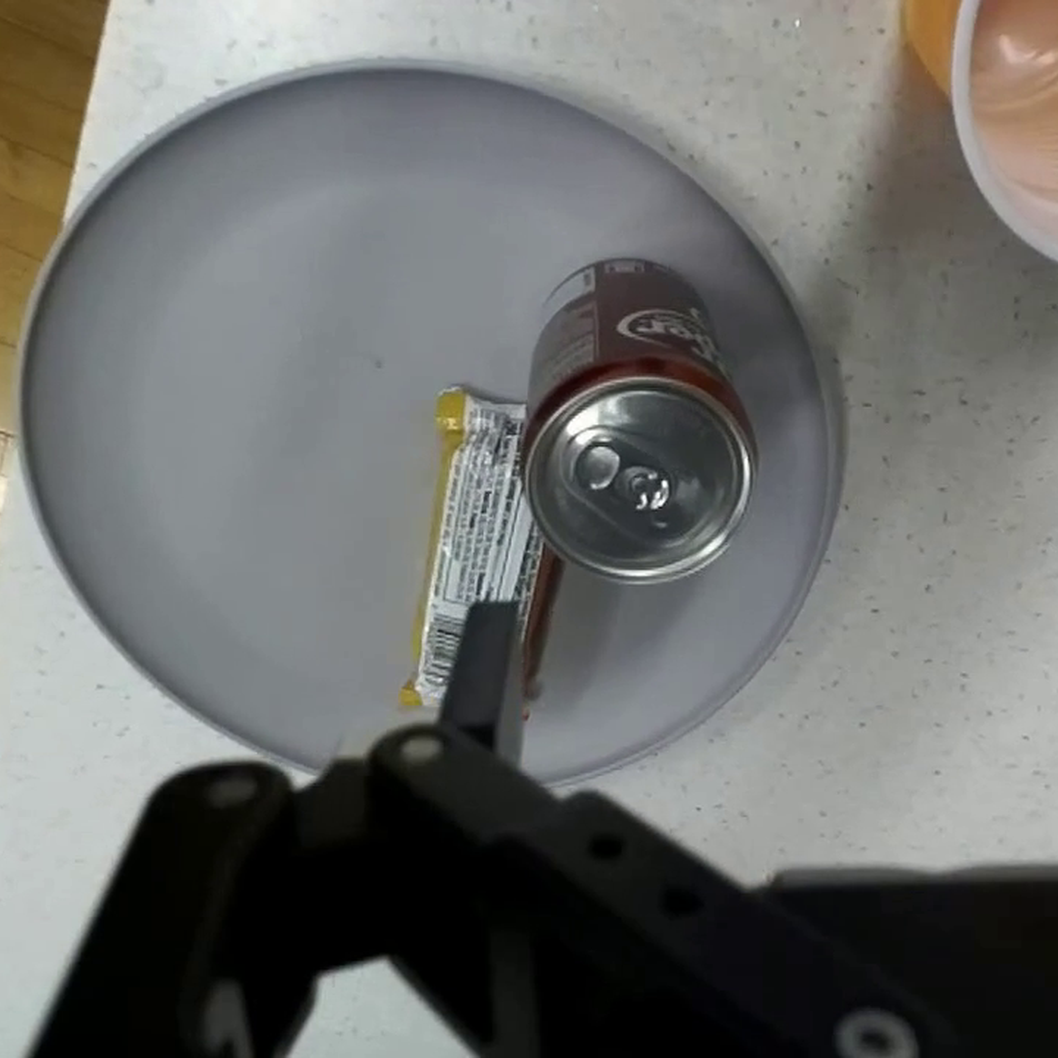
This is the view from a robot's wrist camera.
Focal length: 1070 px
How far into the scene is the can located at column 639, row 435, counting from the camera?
24.3 cm

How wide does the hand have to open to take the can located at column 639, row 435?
5.0 cm

